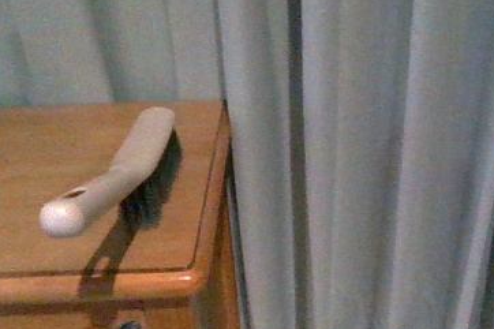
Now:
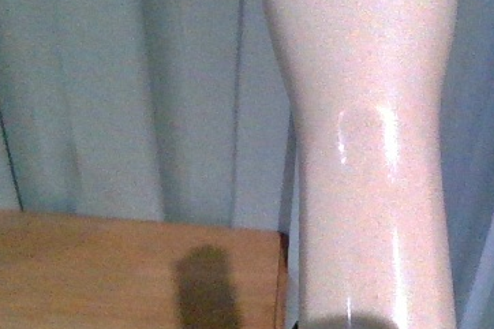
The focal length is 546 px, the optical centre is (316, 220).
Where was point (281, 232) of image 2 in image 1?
[222, 99]
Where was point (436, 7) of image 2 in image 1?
out of view
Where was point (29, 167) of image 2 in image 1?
out of view
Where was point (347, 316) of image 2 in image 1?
out of view
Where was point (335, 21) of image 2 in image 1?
out of view
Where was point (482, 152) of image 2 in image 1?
out of view
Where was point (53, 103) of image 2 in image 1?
out of view
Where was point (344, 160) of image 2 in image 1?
out of view
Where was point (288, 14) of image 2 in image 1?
out of view
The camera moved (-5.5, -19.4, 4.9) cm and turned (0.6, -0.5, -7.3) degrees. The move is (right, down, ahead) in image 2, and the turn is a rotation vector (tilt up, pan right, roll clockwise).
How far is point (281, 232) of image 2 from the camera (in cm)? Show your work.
In image 1: (222, 99)
Lens distortion: small
Without the rotation = (222, 99) rotated by (-0.6, 0.5, 7.3) degrees = (243, 95)
Disparity in y = 95 - 232 = -137 px
Pixels from centre = 95 - 220 = -125 px
Depth = (focal length * move down - pixels from centre * move ahead) / disparity = (546 * (-19.4) - (-125) * 4.9) / (-137) = (-10592.4 - (-612.5)) / (-137) = -9979.9 / (-137) = 72.8 cm
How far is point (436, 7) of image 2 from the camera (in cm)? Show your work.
In image 1: out of view, so can't triangulate
Depth ≈ 9.0 cm
